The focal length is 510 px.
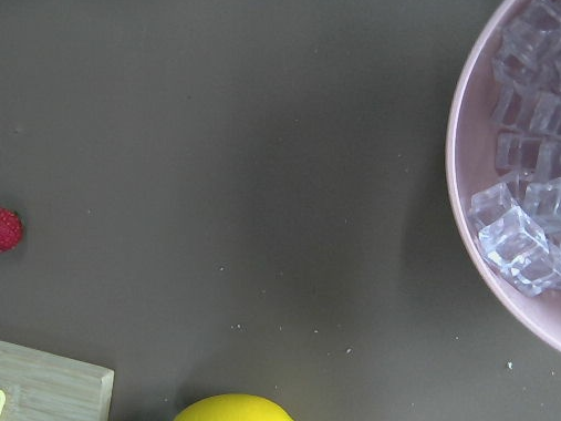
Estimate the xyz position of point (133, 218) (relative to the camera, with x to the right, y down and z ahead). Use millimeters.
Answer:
(-101, 6, 350)

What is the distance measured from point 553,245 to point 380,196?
0.341 ft

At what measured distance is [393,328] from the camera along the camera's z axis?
12.92 inches

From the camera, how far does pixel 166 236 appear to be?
34.8 cm

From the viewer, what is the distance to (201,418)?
30.1cm

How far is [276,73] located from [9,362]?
0.878ft

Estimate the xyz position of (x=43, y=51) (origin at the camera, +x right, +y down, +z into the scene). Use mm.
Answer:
(-163, -109, 352)

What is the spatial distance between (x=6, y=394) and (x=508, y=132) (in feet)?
1.206

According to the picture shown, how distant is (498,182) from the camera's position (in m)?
0.290

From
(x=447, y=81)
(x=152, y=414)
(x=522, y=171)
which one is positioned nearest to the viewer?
(x=522, y=171)

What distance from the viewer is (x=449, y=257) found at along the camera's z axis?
31.9 centimetres

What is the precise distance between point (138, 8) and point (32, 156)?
4.98 inches

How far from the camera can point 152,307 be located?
0.353m

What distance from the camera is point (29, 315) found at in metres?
0.368

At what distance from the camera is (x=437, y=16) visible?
31.0 cm

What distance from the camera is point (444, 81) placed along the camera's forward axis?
0.312 m

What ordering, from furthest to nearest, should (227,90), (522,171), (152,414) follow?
(152,414), (227,90), (522,171)

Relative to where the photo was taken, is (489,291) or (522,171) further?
(489,291)

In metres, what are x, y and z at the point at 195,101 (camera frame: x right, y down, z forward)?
(-0.056, -0.072, 0.338)

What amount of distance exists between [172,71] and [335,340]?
207 millimetres

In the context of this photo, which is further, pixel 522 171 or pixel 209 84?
pixel 209 84
